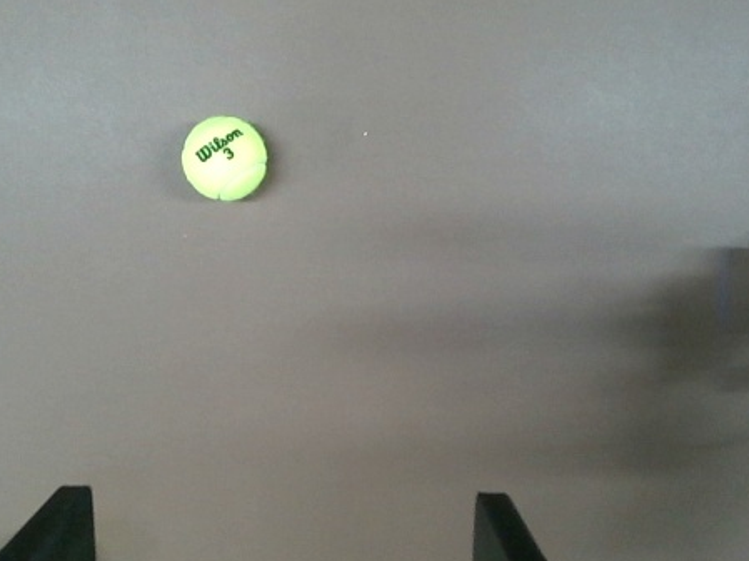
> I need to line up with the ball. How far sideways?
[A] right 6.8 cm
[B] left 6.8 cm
B
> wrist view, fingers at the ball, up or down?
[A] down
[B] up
B
